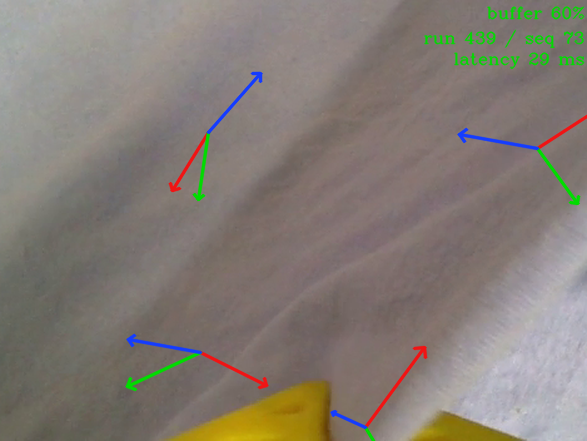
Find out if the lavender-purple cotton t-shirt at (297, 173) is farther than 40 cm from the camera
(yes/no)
no

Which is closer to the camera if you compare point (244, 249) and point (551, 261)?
Pretty sure it's point (551, 261).

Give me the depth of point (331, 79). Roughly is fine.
Point (331, 79) sits about 22 cm away.

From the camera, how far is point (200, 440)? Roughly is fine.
Close to 7 cm.

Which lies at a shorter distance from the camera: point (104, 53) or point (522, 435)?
Point (522, 435), I think.

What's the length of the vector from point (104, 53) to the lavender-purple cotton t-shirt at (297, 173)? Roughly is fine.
My estimate is 10 cm.

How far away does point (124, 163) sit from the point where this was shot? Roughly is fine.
Approximately 20 cm.

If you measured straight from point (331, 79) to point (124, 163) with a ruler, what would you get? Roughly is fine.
Best guess: 10 cm.

